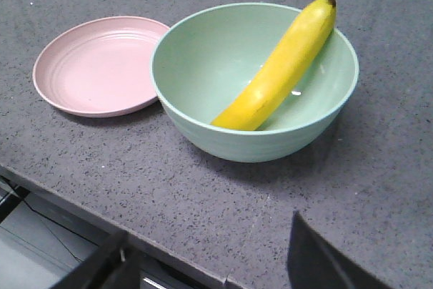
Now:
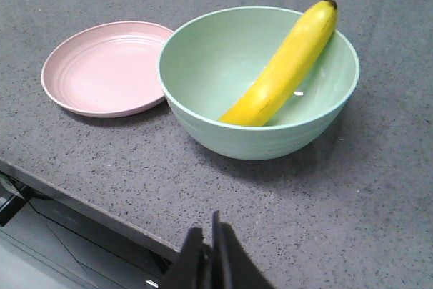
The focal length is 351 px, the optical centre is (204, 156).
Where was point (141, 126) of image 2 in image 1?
[135, 126]
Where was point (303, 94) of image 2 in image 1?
[301, 93]
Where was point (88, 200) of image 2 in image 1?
[81, 203]
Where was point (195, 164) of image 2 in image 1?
[190, 166]
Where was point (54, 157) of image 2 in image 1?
[47, 158]
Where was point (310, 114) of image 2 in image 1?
[308, 113]
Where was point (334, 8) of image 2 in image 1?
[333, 6]
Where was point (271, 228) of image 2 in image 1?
[268, 231]
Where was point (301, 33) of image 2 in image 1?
[299, 31]
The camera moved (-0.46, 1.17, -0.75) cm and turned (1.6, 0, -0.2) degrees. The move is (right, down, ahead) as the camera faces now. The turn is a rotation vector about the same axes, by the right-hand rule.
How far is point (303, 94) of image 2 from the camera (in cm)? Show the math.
Match in image 1: (301, 93)
Lens distortion: small
Corrected for the turn = (301, 93) rotated by (-1.6, 0, 0.2) degrees = (301, 103)
Parallax in y = 103 - 94 = 9 px, too small to triangulate
Estimated depth: about 41.1 cm
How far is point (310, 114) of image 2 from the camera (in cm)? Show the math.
Match in image 1: (308, 113)
Lens distortion: small
Corrected for the turn = (308, 113) rotated by (-1.6, 0, 0.2) degrees = (308, 123)
Parallax in y = 123 - 114 = 9 px, too small to triangulate
Estimated depth: about 39.3 cm
